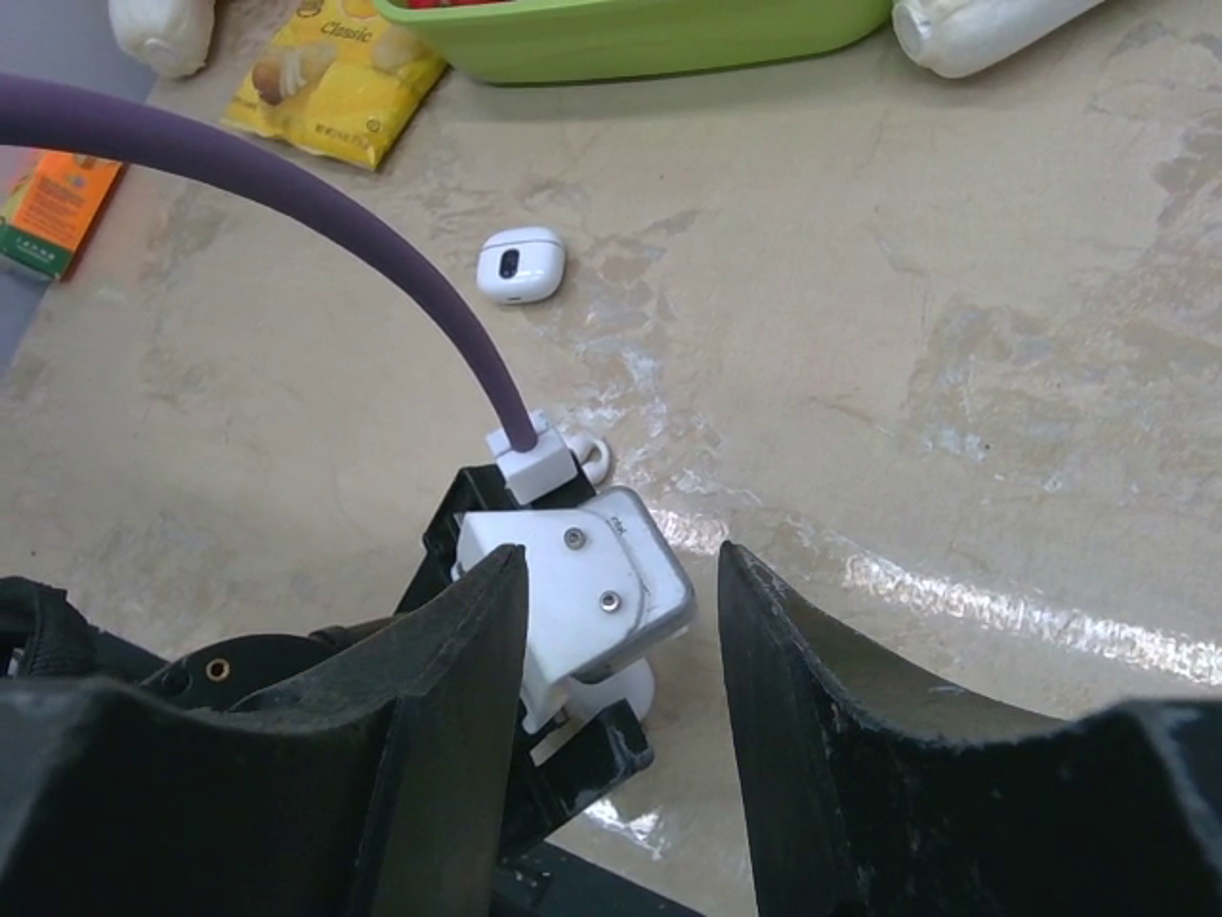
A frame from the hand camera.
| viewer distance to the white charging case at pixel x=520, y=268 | 42.9 centimeters. |
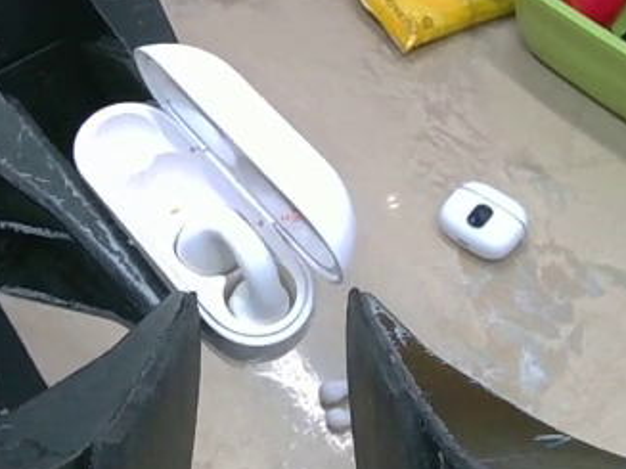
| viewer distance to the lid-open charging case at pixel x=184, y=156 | 16.1 centimeters. |
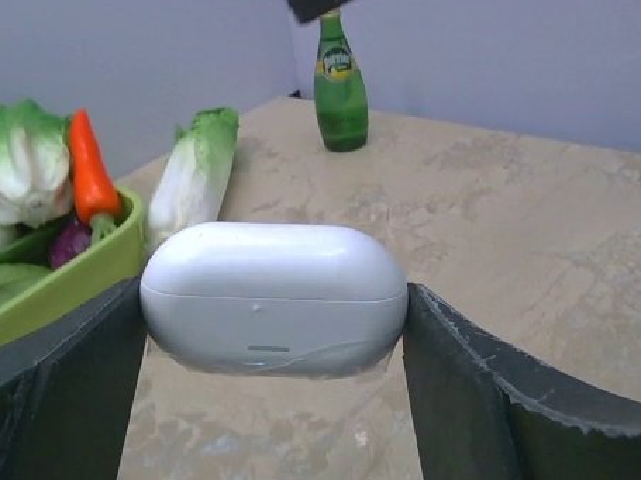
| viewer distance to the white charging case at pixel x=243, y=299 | 12.8 centimeters. |
